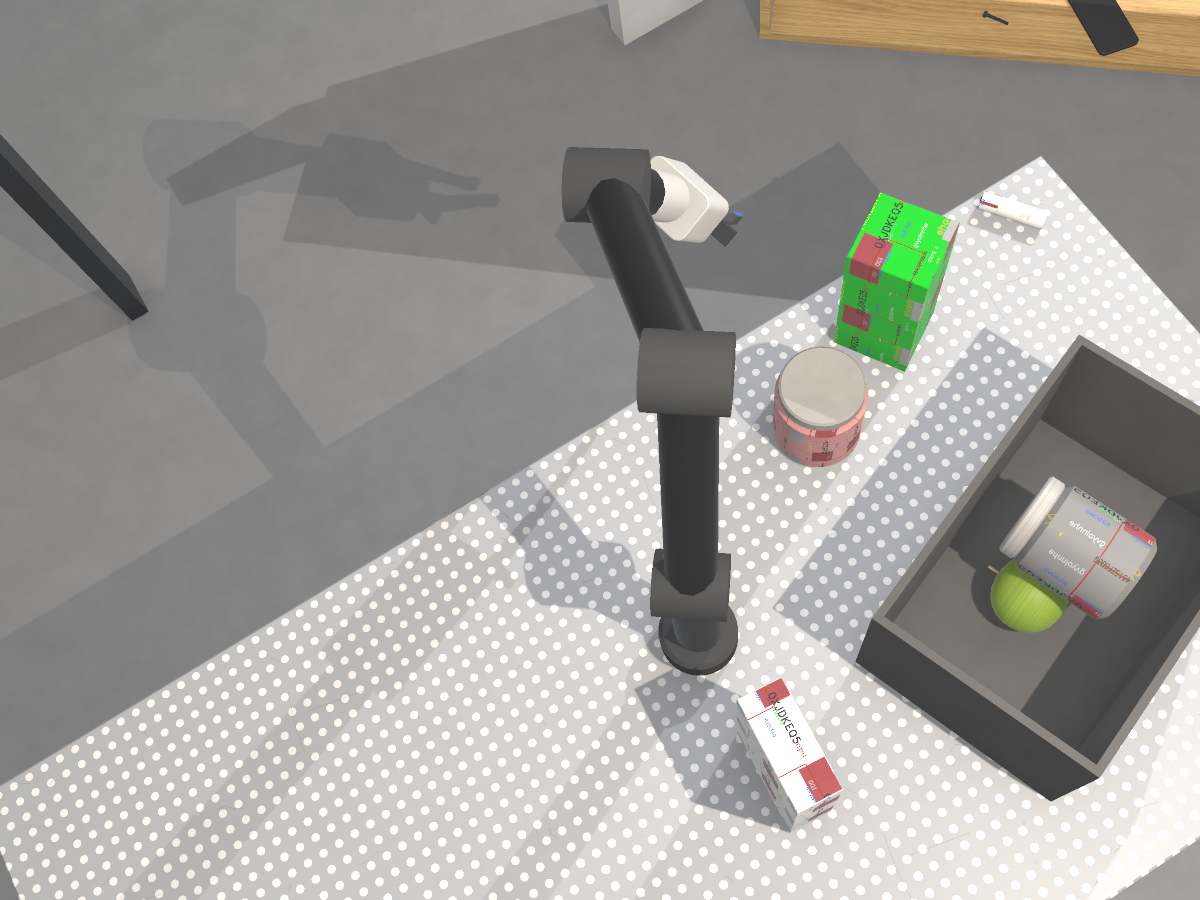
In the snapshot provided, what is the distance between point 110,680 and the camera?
202.1 cm

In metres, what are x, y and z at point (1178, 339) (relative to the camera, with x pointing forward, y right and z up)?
(1.276, 0.553, 0.106)

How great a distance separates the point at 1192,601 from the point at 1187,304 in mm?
1115

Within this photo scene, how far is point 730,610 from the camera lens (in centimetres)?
119.6

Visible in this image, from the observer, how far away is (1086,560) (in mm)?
1071

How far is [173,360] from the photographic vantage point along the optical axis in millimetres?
2203

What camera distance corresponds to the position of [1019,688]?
1.176 metres

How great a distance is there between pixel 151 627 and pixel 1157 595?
1466 mm

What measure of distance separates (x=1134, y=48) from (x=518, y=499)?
4.937 feet

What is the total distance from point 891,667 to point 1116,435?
0.296 metres

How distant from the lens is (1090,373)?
1132mm

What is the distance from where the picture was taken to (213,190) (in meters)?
2.311

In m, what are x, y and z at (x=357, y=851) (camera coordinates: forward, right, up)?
(1.188, -0.216, -0.357)

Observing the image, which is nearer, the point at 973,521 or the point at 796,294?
the point at 973,521

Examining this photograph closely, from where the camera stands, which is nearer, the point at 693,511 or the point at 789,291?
the point at 693,511

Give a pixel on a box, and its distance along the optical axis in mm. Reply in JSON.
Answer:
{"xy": [786, 754], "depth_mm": 1009}

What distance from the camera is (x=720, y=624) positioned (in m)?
1.169

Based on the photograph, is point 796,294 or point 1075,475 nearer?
point 1075,475

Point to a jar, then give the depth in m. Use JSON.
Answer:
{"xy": [1079, 548], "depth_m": 1.073}
